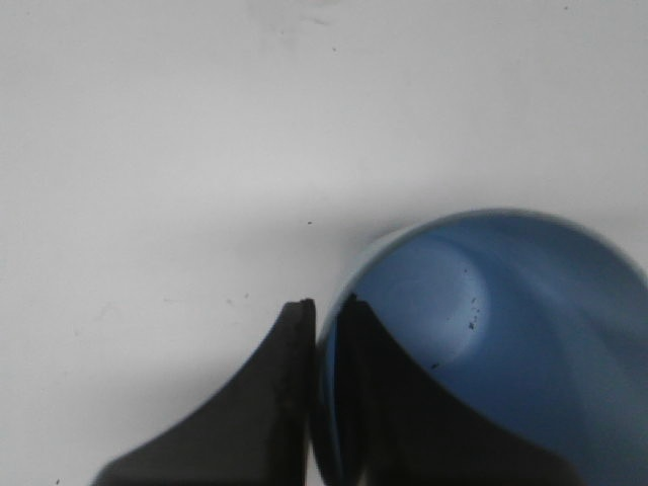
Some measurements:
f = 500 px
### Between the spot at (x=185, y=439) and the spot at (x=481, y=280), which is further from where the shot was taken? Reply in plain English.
The spot at (x=481, y=280), by depth.

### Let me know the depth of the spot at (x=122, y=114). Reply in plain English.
Roughly 0.185 metres from the viewpoint.

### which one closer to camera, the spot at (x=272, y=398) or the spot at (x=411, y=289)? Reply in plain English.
It looks like the spot at (x=272, y=398) is nearer.

